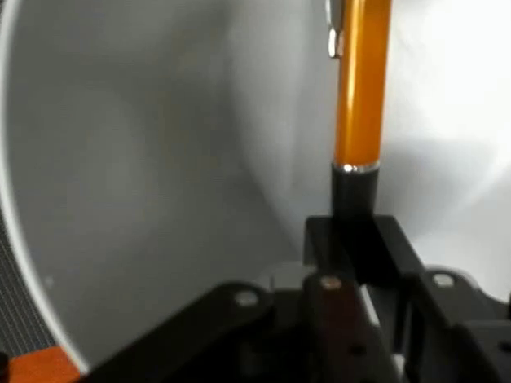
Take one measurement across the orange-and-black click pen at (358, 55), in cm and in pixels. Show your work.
True size ~ 1.1 cm
Endpoints: (337, 54), (386, 57)
Size in pixels = sqrt((386 - 337)**2 + (57 - 54)**2) = 49 px
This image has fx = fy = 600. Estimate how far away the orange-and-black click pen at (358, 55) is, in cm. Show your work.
Distance from the camera = focal length * true size / size in pixels = 600 * 1.1 / 49 = 13.5 cm
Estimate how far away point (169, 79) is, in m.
0.15
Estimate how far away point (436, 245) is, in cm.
18.9
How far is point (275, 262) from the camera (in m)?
0.18
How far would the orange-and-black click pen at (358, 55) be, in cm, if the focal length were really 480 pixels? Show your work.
Distance from the camera = focal length * true size / size in pixels = 480 * 1.1 / 49 = 10.8 cm
